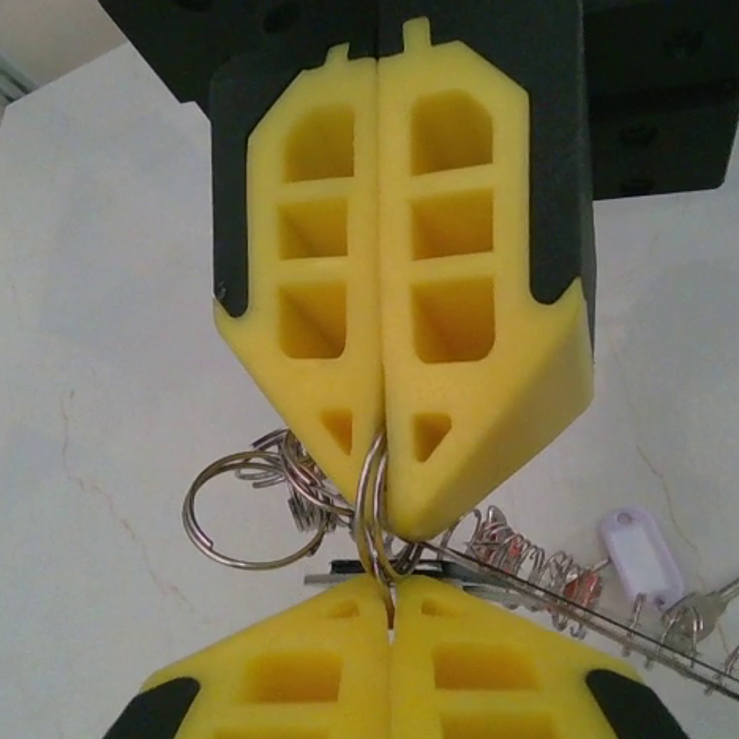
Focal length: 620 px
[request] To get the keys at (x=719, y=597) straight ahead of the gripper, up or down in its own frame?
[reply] Down
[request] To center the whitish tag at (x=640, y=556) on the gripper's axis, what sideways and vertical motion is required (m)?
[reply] Right 0.105 m; down 0.109 m
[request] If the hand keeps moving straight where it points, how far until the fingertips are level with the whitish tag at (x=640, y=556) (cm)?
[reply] 13.4 cm
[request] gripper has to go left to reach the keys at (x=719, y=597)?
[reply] Nope
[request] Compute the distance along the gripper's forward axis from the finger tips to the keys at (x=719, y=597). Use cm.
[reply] 11.3 cm
